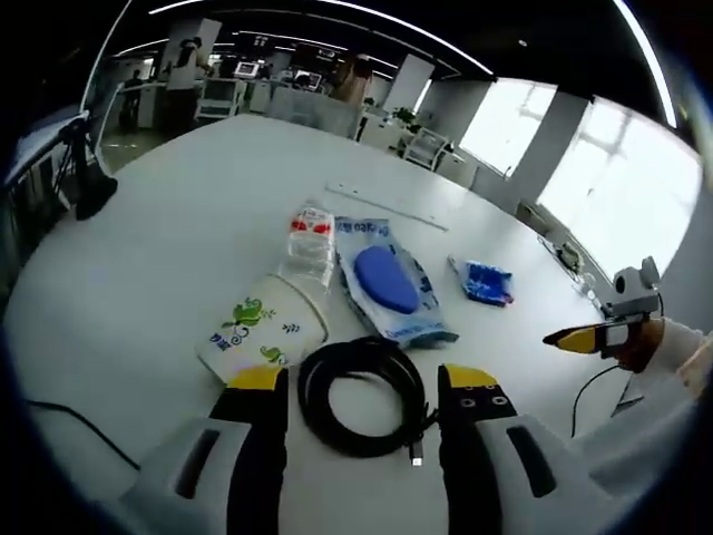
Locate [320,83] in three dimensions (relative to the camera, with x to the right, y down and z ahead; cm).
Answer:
(-58.9, -246.4, 245.4)

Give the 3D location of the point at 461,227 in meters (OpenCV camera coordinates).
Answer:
(0.260, -0.098, 0.583)

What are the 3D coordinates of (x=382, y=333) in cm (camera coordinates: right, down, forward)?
(1.8, 6.4, 21.2)

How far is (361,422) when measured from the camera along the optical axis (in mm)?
160

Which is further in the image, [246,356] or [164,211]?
[164,211]

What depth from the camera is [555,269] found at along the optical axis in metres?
0.821

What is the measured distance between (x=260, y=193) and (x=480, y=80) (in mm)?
5322

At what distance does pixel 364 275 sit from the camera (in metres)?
0.277

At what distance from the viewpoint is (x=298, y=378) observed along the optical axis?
0.169 meters

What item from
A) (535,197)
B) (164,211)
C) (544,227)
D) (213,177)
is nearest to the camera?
(164,211)

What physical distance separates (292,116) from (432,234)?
34.42 inches

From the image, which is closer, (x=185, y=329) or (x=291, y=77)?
(x=185, y=329)

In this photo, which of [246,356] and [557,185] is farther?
[557,185]

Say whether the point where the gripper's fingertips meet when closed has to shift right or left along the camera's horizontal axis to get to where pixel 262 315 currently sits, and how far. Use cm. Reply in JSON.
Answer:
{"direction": "left", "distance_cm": 6.0}

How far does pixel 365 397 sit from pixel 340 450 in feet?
0.178

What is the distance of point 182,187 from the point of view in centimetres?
28.1

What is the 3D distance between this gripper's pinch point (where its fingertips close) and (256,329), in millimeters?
63

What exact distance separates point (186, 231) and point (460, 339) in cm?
37.2

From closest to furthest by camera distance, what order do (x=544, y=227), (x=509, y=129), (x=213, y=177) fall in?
(x=213, y=177) < (x=544, y=227) < (x=509, y=129)

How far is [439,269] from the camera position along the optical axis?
14.91 inches

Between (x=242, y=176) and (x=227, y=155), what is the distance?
0.121 meters

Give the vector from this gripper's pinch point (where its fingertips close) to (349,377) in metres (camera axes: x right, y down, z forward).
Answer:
(-0.010, 0.047, 0.064)

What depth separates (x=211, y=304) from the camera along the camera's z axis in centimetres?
18.3

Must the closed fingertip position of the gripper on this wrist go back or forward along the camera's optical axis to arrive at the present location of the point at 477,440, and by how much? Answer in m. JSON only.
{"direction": "back", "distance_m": 0.079}

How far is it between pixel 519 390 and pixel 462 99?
17.725ft

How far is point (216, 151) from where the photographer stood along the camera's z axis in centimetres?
41.5

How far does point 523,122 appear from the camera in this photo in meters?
2.378
